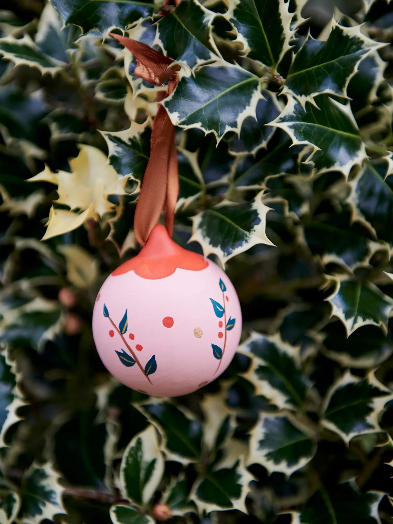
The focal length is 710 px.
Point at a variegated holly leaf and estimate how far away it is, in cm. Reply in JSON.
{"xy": [214, 98], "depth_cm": 34.2}
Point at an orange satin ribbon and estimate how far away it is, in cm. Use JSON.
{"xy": [160, 144], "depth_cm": 34.1}
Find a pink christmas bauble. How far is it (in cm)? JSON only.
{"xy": [166, 319], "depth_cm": 32.0}
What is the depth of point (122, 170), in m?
0.368
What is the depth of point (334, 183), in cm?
42.1
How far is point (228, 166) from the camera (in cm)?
41.4
